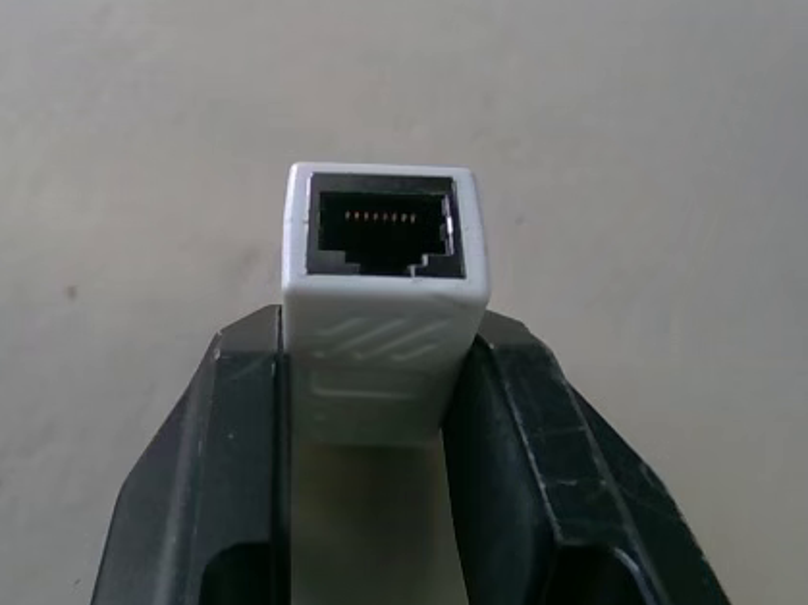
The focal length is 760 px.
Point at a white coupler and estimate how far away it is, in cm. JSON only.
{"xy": [380, 307], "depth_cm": 7.8}
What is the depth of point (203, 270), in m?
0.116
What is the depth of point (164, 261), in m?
0.117
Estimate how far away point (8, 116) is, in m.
0.133
